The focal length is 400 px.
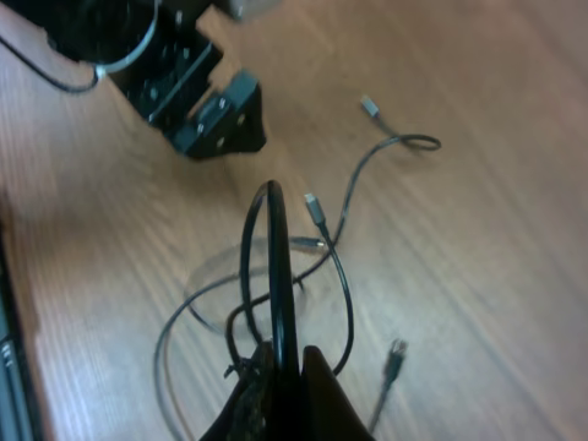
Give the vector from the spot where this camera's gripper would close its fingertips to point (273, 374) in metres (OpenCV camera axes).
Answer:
(-0.005, -0.005, -0.019)

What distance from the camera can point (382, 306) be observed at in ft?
1.411

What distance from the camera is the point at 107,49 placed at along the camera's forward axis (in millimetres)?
228

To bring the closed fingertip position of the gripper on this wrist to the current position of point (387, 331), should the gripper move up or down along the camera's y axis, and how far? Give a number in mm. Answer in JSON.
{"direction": "down", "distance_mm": 84}

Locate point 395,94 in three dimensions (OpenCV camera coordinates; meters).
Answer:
(0.130, -0.161, 0.507)

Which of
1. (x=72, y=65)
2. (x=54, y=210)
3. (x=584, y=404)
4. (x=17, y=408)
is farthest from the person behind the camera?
(x=72, y=65)

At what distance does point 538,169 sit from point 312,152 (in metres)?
0.266

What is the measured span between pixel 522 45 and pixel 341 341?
17.44 inches

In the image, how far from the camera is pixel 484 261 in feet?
1.423

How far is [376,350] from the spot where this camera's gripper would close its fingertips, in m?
0.349

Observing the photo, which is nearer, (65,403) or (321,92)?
(65,403)

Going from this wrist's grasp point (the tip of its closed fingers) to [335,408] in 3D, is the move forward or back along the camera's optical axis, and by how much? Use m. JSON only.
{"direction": "back", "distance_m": 0.033}

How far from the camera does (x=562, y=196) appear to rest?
44.6cm

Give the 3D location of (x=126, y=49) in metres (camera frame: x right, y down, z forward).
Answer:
(-0.098, -0.100, 0.233)

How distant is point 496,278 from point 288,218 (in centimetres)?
23.9

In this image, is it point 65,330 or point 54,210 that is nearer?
point 65,330

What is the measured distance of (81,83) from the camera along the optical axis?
0.563m

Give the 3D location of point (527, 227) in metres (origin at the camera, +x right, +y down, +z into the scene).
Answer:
(0.262, 0.008, 0.440)

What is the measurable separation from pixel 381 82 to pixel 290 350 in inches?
19.26

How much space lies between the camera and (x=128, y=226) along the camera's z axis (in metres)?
0.488

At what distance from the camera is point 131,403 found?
42.6cm

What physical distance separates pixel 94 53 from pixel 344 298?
32.5cm

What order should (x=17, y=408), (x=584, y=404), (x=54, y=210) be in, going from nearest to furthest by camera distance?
(x=584, y=404)
(x=17, y=408)
(x=54, y=210)

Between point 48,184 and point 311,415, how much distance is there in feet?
1.850

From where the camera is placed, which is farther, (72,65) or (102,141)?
(72,65)

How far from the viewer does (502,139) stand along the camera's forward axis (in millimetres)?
474

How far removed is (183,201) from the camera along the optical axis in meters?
0.491
